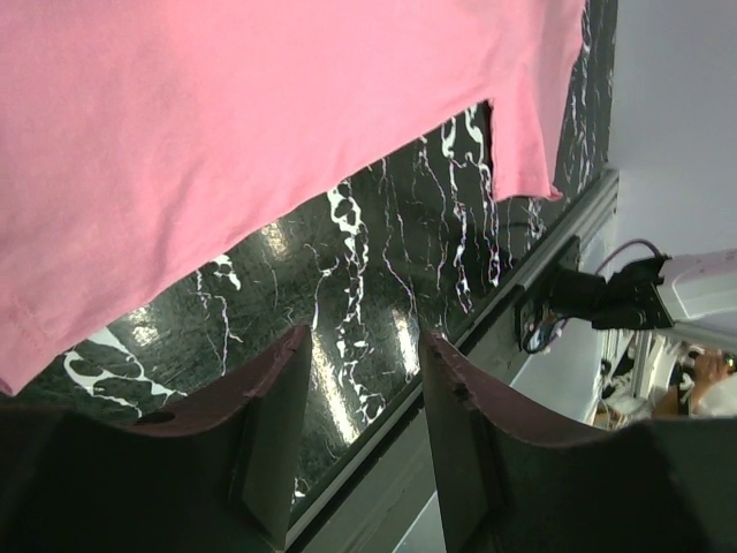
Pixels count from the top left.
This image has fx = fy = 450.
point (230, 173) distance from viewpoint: 226 mm
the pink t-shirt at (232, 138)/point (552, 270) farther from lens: point (552, 270)
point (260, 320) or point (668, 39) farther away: point (668, 39)
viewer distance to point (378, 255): 332 mm
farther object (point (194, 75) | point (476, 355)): point (476, 355)
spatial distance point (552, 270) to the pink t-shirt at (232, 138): 487 mm
